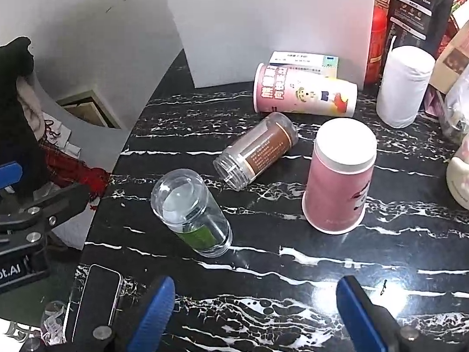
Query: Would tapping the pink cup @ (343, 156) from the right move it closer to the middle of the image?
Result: yes
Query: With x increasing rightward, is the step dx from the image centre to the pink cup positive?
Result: yes
